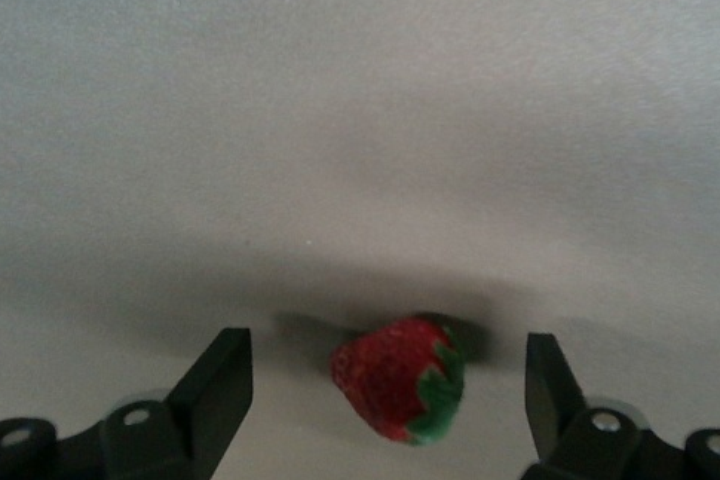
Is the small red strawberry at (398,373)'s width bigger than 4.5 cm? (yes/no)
no

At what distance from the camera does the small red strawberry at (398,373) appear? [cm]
about 14.5 cm

